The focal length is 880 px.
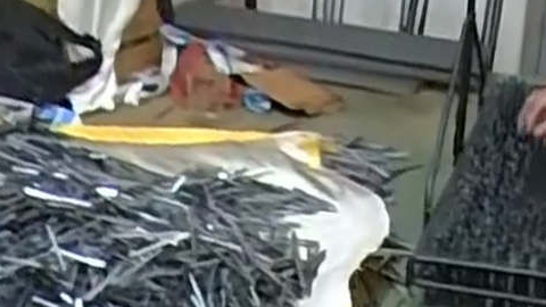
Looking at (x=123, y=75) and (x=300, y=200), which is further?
(x=123, y=75)

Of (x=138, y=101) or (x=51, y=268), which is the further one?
(x=138, y=101)

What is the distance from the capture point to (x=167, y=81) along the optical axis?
5.086 feet

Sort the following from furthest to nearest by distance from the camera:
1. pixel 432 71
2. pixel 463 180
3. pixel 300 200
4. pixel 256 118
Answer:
pixel 432 71
pixel 256 118
pixel 300 200
pixel 463 180

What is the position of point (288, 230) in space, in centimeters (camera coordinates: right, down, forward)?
(1.8, 9.1, 104.2)

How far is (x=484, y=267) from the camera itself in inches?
32.84

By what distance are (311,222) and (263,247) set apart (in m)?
0.136

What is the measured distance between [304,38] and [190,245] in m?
0.817

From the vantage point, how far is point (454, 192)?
3.104 ft

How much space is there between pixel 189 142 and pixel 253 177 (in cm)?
9.4

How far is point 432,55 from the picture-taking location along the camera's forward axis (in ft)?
5.494

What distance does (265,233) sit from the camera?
1010 mm

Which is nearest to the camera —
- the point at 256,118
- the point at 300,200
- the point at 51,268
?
the point at 51,268

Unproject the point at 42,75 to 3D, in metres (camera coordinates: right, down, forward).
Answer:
(-0.401, -0.136, 1.532)

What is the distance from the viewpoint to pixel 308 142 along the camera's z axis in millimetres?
1121

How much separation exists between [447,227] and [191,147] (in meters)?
0.399

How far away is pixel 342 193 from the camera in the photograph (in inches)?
42.96

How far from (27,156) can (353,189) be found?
0.394 m

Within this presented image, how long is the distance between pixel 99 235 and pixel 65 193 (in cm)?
5.7

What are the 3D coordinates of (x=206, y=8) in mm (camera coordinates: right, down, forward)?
(-129, -282, 1713)

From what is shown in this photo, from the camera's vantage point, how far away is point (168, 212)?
0.959m

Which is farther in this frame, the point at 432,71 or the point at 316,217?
the point at 432,71

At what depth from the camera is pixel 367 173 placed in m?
1.198
